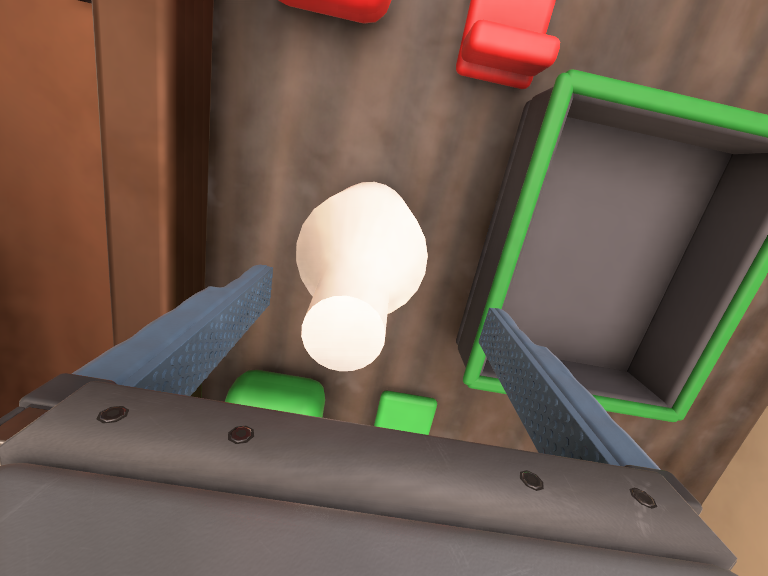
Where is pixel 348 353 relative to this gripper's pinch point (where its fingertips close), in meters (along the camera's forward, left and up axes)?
(-0.107, 0.008, -0.008)

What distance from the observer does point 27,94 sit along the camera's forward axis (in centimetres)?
24.0

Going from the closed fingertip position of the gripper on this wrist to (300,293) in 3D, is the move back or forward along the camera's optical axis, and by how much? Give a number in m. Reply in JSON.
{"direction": "forward", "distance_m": 0.121}

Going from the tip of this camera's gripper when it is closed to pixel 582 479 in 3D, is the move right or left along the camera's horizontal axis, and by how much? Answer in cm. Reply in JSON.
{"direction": "right", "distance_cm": 4.5}

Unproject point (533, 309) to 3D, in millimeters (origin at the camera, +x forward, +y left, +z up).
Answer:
(321, -139, -20)

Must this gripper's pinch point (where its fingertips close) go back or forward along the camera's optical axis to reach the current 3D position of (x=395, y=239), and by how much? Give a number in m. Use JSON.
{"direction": "back", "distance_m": 0.056}

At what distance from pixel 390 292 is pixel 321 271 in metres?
0.028

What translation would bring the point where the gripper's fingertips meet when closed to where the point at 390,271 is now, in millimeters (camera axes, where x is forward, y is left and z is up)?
(-69, -5, 17)

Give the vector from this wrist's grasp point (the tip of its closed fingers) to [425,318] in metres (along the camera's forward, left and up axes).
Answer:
(0.129, -0.043, -0.019)

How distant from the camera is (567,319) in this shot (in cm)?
32.5

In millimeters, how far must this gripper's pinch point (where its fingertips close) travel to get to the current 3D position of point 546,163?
142

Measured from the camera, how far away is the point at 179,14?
194 mm

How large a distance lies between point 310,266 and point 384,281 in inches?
1.62

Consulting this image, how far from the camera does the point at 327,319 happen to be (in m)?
0.097

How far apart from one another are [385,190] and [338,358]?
13.9 cm

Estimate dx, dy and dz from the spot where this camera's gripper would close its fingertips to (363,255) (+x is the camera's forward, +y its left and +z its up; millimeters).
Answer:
(-75, 5, 23)

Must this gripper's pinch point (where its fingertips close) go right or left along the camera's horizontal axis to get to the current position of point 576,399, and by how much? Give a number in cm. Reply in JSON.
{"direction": "right", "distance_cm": 7.2}

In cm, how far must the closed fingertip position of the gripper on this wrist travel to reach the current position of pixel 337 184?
13.8

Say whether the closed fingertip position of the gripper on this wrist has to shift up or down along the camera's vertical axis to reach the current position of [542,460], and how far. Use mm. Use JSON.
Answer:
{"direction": "down", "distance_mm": 27}

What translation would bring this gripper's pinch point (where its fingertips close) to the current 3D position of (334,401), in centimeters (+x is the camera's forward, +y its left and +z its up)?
(16.0, 5.0, -11.0)
